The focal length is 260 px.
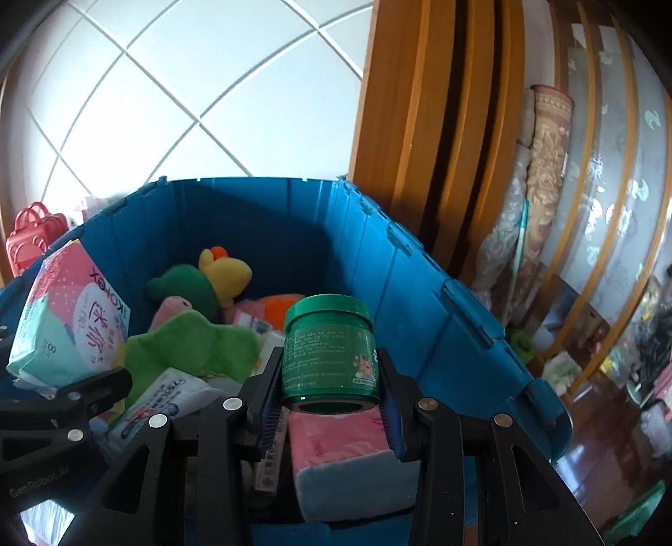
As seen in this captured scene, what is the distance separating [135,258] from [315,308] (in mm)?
386

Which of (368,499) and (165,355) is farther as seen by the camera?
(165,355)

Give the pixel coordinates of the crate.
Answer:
[420, 294]

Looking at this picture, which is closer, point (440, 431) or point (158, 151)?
point (440, 431)

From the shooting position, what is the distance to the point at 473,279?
31.97 inches

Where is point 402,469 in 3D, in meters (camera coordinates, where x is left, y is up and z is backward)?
(-0.041, -0.104, -0.117)

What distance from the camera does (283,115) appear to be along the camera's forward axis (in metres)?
0.58

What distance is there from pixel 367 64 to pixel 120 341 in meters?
0.70

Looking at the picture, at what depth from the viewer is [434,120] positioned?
1.651 feet

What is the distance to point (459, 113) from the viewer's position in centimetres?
51.1

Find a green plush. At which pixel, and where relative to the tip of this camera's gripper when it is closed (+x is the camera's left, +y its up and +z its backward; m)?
[189, 345], offset (0.150, -0.024, -0.108)

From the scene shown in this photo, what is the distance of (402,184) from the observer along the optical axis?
599mm

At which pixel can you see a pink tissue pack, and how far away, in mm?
[339, 445], 132 mm

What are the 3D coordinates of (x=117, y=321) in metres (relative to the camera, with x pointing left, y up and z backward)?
(0.137, -0.022, -0.123)

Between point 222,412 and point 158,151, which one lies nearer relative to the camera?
point 222,412

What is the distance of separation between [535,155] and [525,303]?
669 mm

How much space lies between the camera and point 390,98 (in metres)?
0.50

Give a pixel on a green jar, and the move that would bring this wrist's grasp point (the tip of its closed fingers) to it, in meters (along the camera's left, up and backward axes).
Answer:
[329, 349], offset (0.002, 0.014, 0.036)

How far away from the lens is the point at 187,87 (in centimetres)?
46.8

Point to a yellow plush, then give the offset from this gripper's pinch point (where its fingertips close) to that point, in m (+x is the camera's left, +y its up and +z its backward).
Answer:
(223, 268), offset (0.194, 0.069, -0.305)

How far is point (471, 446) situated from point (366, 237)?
0.29 m

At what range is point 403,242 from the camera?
0.24 metres
